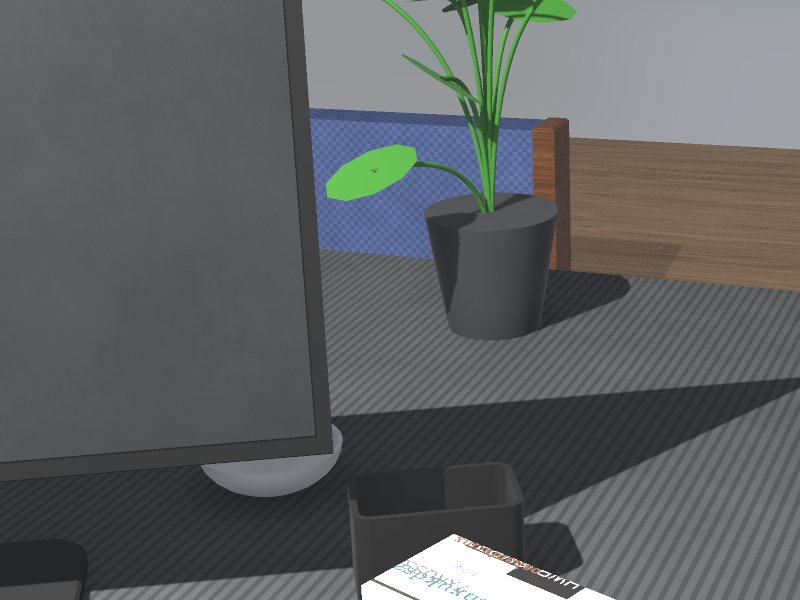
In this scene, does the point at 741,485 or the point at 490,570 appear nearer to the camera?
the point at 490,570

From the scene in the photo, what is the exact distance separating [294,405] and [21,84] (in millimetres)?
212

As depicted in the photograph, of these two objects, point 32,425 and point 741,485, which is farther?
point 741,485

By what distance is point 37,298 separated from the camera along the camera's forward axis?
78.2 centimetres

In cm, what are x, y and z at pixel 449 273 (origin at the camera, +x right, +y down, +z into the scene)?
(3.8, -2.0, 120.6)

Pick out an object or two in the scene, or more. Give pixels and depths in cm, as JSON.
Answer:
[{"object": "bin", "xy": [429, 528], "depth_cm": 83.6}]

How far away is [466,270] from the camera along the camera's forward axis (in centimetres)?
119.3

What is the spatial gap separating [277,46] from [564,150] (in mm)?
1617

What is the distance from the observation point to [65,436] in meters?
0.808

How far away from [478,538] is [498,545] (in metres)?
0.012

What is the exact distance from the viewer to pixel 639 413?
1074 millimetres

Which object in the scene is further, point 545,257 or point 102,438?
point 545,257

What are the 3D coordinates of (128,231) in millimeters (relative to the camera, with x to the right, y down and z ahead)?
(-134, -34, 775)

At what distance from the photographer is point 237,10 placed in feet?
2.443

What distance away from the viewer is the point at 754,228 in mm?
4548

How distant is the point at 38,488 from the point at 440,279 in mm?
367

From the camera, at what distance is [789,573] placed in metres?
0.863

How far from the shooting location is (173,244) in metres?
0.780
